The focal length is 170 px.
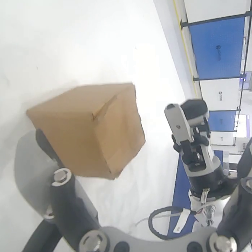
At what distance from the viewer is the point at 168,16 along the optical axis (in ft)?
8.101

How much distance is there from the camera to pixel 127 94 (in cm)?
18.7

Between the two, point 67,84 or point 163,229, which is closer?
point 67,84

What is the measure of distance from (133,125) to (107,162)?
5.5 centimetres

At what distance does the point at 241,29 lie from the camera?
2.655 meters

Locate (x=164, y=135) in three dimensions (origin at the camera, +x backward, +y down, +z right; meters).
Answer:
(-0.545, 0.030, 0.122)

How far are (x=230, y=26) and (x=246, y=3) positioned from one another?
0.416 metres

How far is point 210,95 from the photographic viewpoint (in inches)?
175.53

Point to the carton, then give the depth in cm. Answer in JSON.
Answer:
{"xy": [92, 127], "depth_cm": 15.1}

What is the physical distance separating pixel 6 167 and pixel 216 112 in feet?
18.413

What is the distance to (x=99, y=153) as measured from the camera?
0.528 ft

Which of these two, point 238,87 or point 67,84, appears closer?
point 67,84

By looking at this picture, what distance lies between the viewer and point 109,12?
296mm

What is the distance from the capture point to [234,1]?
2.350 metres

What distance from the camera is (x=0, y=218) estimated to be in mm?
170

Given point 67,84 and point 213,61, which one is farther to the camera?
point 213,61

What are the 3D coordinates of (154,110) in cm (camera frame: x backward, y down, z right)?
(-47.4, -4.2, 7.9)

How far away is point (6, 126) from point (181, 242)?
177mm
